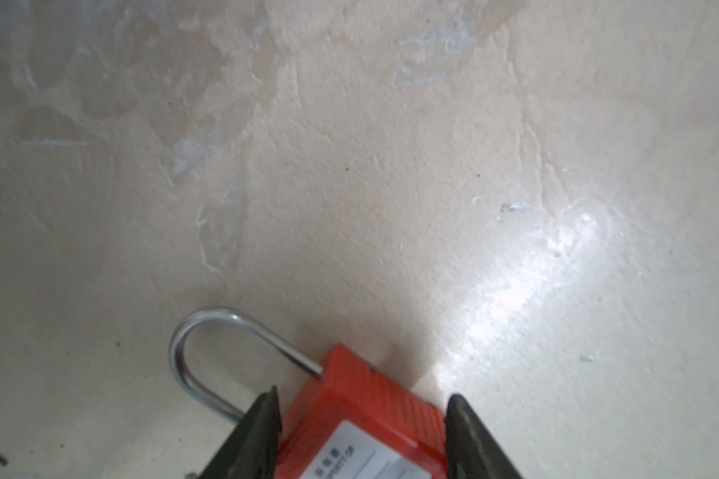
How far away is the red padlock at (360, 472) from the hand's fingertips in mm?
15mm
